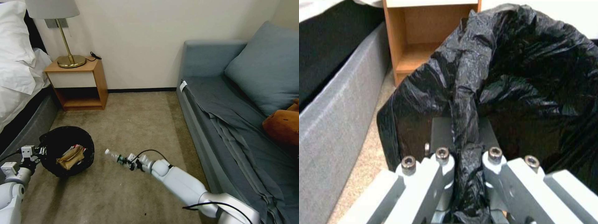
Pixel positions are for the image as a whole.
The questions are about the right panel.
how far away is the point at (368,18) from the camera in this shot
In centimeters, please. 72.8 cm.
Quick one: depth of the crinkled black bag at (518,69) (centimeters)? 18.0 cm.
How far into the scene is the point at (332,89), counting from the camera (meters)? 0.438 m.
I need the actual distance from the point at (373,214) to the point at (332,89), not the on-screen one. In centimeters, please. 47.3 cm.
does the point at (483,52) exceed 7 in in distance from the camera No.
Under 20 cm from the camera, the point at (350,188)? No.
